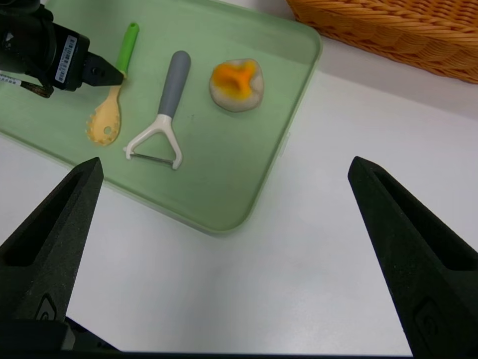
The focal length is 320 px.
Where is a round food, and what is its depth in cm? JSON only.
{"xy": [237, 83], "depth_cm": 33.6}
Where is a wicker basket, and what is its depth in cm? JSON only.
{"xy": [447, 36], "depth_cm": 27.2}
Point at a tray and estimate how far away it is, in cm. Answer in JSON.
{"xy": [206, 192], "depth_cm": 35.3}
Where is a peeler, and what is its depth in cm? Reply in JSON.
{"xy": [179, 64], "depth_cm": 38.0}
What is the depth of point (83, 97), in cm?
41.2
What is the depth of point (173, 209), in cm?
35.3
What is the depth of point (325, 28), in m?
0.367
